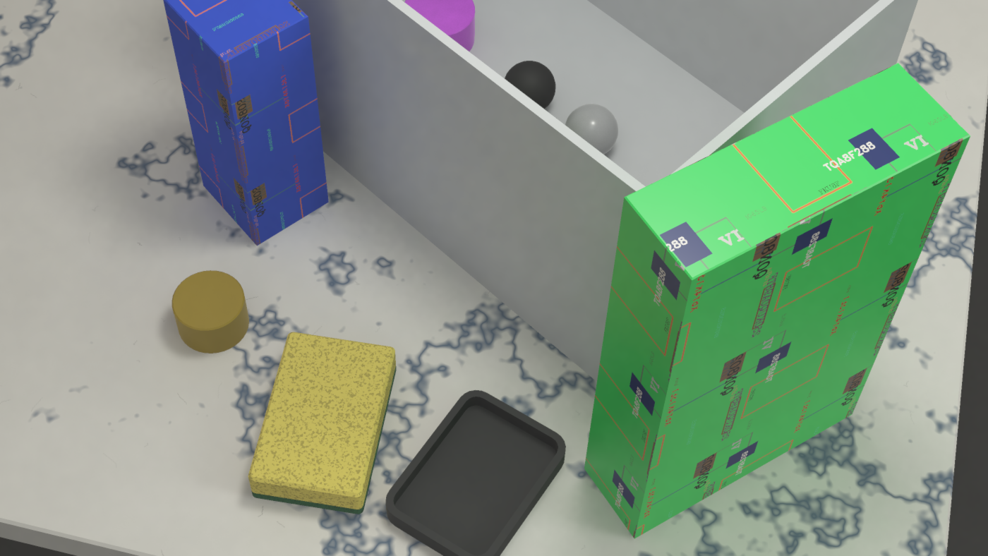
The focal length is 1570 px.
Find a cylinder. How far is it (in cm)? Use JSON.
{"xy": [210, 311], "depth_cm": 105.7}
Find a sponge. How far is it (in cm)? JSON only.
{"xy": [323, 423], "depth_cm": 101.5}
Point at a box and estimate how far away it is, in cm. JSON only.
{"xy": [761, 292], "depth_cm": 81.8}
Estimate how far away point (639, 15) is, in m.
1.23
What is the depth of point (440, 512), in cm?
100.8
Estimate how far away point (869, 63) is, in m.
1.01
